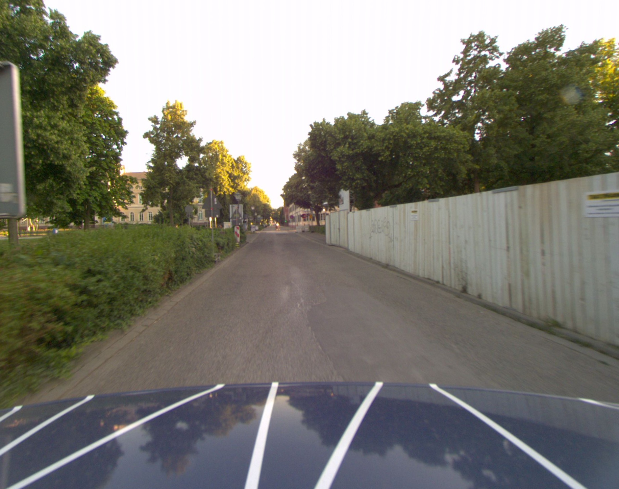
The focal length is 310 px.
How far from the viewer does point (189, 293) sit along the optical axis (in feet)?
24.5

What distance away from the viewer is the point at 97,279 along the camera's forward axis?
3691mm

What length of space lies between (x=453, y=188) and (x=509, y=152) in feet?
15.9

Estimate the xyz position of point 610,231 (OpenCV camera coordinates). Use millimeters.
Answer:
(3370, -158, 3907)

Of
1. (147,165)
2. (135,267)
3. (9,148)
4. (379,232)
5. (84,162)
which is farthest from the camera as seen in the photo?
(147,165)

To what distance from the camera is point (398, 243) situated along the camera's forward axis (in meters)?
10.0

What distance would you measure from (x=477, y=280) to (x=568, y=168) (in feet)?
71.1

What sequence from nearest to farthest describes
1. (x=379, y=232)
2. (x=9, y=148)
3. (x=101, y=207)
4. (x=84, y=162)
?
(x=9, y=148)
(x=379, y=232)
(x=84, y=162)
(x=101, y=207)

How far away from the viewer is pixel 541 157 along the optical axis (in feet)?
72.6

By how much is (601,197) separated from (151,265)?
6508mm

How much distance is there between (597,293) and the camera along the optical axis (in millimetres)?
4095

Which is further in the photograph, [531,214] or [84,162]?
[84,162]

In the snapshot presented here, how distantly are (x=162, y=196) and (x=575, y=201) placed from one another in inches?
1428

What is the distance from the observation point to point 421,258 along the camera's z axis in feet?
27.8

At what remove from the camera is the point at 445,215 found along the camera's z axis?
7.23 m

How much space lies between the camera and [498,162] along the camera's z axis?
21.7 metres

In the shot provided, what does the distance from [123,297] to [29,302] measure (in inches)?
66.4

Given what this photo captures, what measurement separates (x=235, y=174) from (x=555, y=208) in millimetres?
69611

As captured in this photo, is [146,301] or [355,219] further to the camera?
[355,219]

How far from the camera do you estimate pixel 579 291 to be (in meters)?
4.33

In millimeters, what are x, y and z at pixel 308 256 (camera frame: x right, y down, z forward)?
(-135, 593, 15531)

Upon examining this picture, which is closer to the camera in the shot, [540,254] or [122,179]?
[540,254]

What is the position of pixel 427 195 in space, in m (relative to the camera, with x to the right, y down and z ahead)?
(12.94, -5.59, 36.16)
